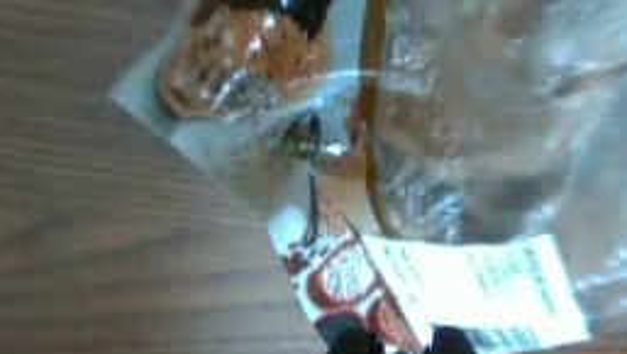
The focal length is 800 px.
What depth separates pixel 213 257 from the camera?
8.65 inches

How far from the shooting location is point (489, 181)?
0.482 feet

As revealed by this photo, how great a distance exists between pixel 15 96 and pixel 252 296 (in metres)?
0.085

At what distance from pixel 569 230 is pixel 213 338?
0.417 ft

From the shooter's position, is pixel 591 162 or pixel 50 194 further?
pixel 50 194

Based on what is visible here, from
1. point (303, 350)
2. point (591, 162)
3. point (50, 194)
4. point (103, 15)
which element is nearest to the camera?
point (591, 162)

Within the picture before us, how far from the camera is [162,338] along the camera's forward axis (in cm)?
24.6

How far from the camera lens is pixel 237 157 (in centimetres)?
14.7

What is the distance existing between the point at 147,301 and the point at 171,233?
0.099 feet

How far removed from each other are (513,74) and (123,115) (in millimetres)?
94

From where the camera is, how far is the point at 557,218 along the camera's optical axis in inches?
5.87

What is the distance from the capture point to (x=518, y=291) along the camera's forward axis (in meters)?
0.159

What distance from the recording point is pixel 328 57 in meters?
0.137

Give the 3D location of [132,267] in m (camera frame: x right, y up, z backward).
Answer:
(-0.048, -0.024, -0.225)

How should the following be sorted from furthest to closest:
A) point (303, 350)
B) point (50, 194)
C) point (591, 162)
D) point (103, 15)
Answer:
point (303, 350)
point (50, 194)
point (103, 15)
point (591, 162)

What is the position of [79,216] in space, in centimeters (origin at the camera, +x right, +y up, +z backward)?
(-6.0, -0.9, -21.3)

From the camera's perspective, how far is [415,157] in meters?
0.147

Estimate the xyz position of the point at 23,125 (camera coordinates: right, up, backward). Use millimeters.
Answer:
(-68, 12, -192)

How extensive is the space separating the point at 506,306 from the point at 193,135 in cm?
7.2

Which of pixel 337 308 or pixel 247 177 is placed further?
pixel 337 308

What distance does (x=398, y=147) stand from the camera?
0.482 feet

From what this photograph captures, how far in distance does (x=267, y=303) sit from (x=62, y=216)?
2.39 inches

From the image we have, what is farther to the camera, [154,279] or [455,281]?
[154,279]
